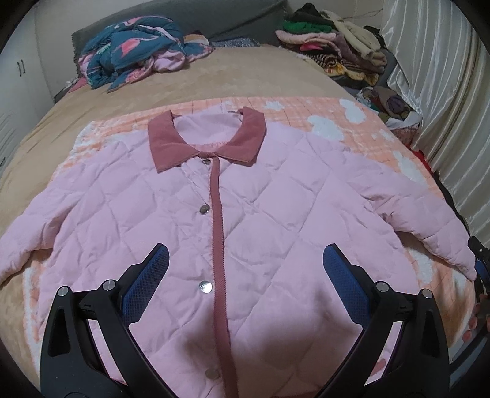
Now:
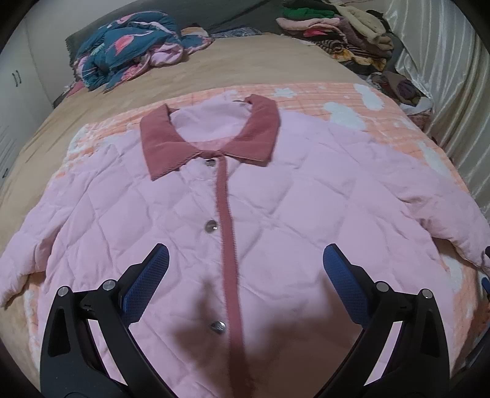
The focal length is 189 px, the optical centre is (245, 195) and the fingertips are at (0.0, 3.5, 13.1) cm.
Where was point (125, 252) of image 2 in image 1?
[133, 228]
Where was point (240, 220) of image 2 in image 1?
[228, 206]
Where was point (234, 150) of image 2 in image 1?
[226, 153]
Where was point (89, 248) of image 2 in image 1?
[99, 225]
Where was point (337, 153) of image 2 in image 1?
[311, 159]
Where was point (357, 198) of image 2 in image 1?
[324, 194]
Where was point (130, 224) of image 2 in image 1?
[138, 206]
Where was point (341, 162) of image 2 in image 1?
[313, 165]
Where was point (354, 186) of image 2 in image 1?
[323, 185]
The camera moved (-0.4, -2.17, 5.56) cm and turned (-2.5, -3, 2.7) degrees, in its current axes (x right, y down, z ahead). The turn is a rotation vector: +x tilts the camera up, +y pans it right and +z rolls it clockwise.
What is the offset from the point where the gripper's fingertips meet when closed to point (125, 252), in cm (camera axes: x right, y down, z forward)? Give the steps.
In image 1: (133, 228)
Lens distortion: too large to triangulate
Depth ≈ 17.0 cm
Right of the camera ≈ -13.2 cm
Down from the camera ≈ 6.3 cm
From the fingertips = (right, down, depth) - fingertips = (-13.2, 6.3, 17.0) - (0.0, 3.5, 13.1) = (-13.2, 2.8, 3.9) cm
If I closed now, would that point be between the fingertips? no
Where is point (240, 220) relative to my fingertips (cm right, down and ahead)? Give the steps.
In image 1: (228, 206)
Lens distortion: small
Without the rotation = (228, 206) rotated by (2.5, 3, -2.7) degrees = (238, 198)
Shift in y = 198 - 220 = -22 px
Pixels from centre = 198 - 195 = 3 px
Depth = (focal length · move down - pixels from centre · move ahead) / shift = (189 · (-2.17) - 3 · 5.56) / (-22) = (-410.13 - 16.68) / (-22) = -426.81 / (-22) = 19.4 cm
Right of the camera = (x - centre x) · depth / focal length = (240 - 245) · 19.4 / 189 = -0.5 cm
Down from the camera = (y - centre y) · depth / focal length = (220 - 195) · 19.4 / 189 = 2.6 cm
From the fingertips = (right, down, depth) - fingertips = (-0.5, 2.6, 19.4) - (0.0, 3.5, 13.1) = (-0.5, -0.9, 6.3) cm
If I closed now, would that point be between the fingertips? no
